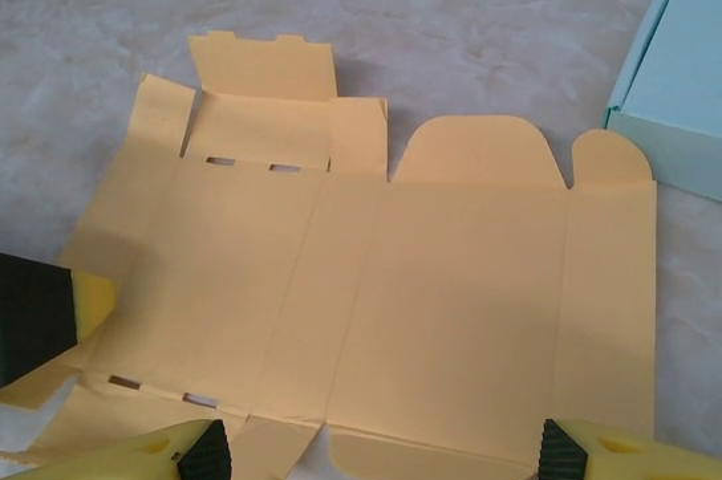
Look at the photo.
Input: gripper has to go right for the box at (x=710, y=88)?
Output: Yep.
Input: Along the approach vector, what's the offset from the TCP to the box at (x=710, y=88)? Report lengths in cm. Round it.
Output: 18
